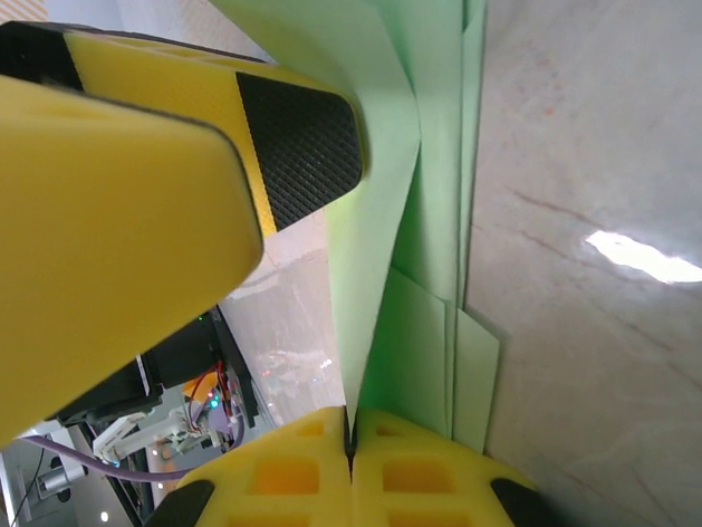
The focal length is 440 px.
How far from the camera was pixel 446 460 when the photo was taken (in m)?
0.068

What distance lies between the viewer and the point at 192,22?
0.554 ft

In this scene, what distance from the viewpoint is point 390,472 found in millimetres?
68

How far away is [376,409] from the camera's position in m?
0.093

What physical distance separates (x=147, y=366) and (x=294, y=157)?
0.368 metres

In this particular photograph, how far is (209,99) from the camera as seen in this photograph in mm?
75

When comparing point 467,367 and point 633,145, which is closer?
point 633,145

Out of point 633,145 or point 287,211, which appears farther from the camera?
point 287,211

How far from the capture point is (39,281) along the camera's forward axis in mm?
35

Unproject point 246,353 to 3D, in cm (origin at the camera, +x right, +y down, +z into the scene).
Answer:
(-7.7, 6.6, 31.9)

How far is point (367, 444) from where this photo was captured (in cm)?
7.2

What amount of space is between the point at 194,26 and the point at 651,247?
0.179 metres

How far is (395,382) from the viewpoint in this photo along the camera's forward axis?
0.277ft

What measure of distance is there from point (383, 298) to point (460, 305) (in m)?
0.019

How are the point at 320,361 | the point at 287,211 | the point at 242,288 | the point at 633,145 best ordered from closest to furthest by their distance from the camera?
the point at 633,145, the point at 287,211, the point at 320,361, the point at 242,288

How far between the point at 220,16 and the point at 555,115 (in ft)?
0.408

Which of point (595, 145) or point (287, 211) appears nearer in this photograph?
point (595, 145)

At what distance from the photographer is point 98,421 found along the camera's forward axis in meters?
0.360

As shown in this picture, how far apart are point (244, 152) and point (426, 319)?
43mm

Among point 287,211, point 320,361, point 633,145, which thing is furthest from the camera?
point 320,361

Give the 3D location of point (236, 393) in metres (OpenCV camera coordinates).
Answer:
(-0.102, 0.115, 0.386)

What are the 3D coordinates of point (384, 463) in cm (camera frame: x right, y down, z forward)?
(0.5, 3.1, 6.7)

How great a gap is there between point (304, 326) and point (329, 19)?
10.4 centimetres
